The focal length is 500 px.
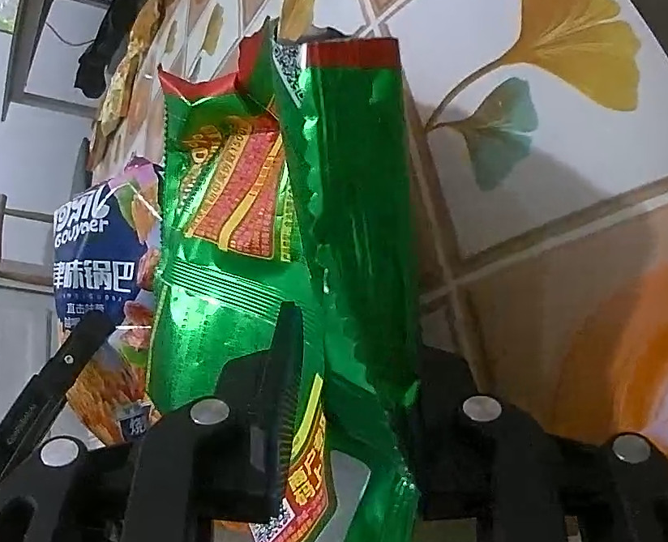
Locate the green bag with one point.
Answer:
[297,245]

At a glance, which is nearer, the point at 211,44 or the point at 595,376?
the point at 595,376

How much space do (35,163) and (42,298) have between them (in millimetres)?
593

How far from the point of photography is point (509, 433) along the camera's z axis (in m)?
0.076

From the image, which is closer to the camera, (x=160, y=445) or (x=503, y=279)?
(x=160, y=445)

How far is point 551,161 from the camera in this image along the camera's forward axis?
0.113m

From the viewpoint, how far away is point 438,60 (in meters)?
0.139

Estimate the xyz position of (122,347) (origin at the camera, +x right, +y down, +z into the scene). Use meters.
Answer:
(-0.134, 0.052, 0.296)

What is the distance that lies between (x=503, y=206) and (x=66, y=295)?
0.942 ft

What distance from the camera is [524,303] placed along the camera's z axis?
0.110 m

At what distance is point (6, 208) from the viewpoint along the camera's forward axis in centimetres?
156.3

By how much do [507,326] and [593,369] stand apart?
0.023m

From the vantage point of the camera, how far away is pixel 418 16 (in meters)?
0.147

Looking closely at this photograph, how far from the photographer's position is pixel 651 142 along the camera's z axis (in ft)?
0.335

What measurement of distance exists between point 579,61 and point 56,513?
0.150 meters

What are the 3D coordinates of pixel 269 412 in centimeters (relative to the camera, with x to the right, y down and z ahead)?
(-1.1, 2.5, 8.5)

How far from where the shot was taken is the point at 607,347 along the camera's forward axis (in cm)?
9.9

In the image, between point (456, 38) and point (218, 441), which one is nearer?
point (218, 441)
